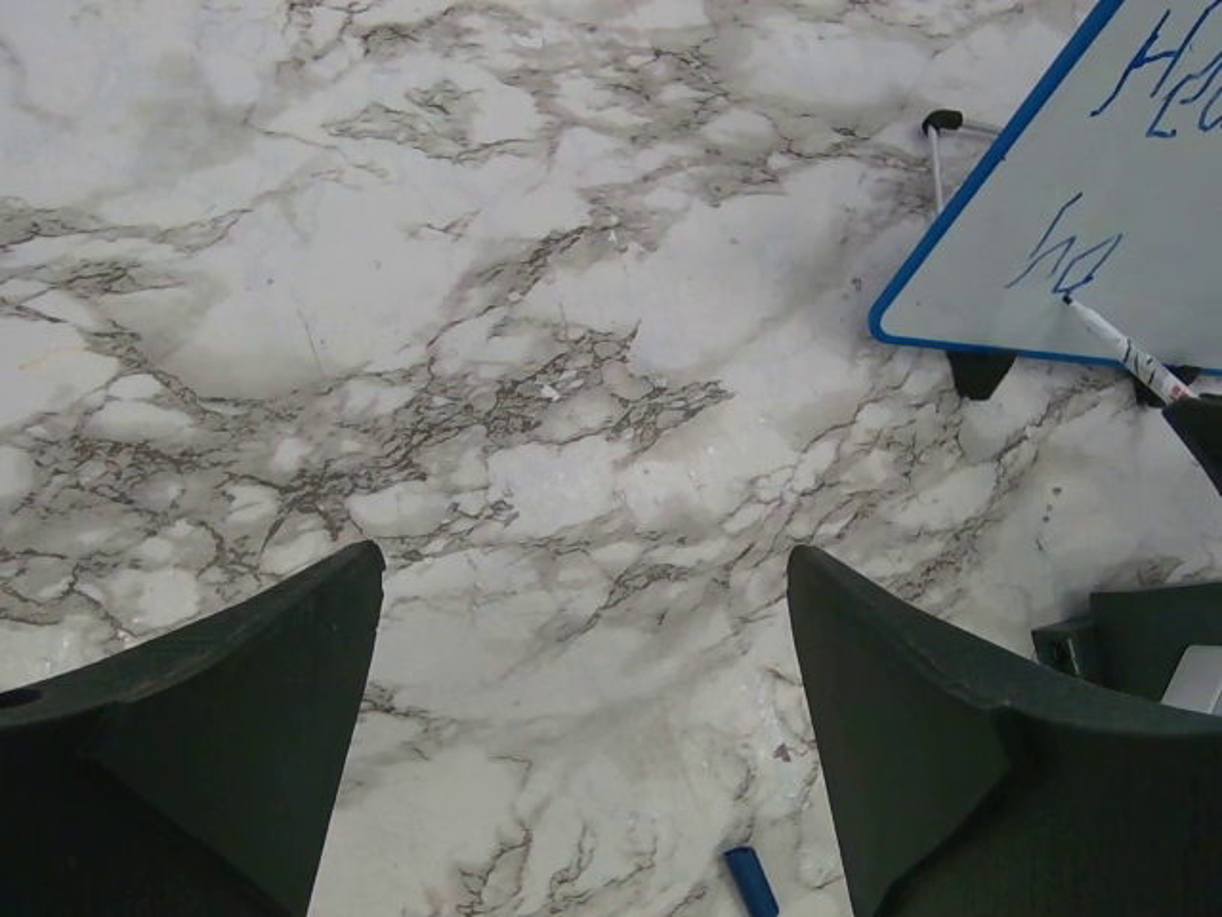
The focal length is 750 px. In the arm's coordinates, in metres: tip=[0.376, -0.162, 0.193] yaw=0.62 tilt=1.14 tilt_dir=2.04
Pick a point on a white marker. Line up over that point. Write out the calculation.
White marker: at (1152, 373)
Where the gripper would land: (468, 608)
Offset right in the image: about 0.300 m
Offset up in the image: about 0.107 m
Image right, in the arm's axes = (cos(yaw), sin(yaw)) = (cos(0.62), sin(0.62)) = (0.814, 0.581)
Image up, in the arm's axes = (-sin(yaw), cos(yaw)) = (-0.581, 0.814)
Move = offset right * image right + offset up * image up = 0.300 * (0.814, 0.581) + 0.107 * (-0.581, 0.814) = (0.182, 0.261) m
New position = tip + move = (0.376, -0.162) + (0.182, 0.261) = (0.558, 0.099) m
Length of the move = sqrt(0.182^2 + 0.261^2) = 0.318 m
Lined up already (within 0.02 m)? 0.318 >= 0.02, so no
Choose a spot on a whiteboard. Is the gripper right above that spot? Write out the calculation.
Whiteboard: at (1093, 201)
Where the gripper would land: (468, 608)
Offset right in the image: about 0.244 m
Offset up in the image: about 0.170 m
Image right, in the arm's axes = (cos(yaw), sin(yaw)) = (cos(0.62), sin(0.62)) = (0.814, 0.581)
Image up, in the arm's axes = (-sin(yaw), cos(yaw)) = (-0.581, 0.814)
Move = offset right * image right + offset up * image up = 0.244 * (0.814, 0.581) + 0.170 * (-0.581, 0.814) = (0.100, 0.280) m
New position = tip + move = (0.376, -0.162) + (0.100, 0.280) = (0.476, 0.118) m
Length of the move = sqrt(0.100^2 + 0.280^2) = 0.297 m
Lined up (within 0.02 m)? 0.297 >= 0.02, so no
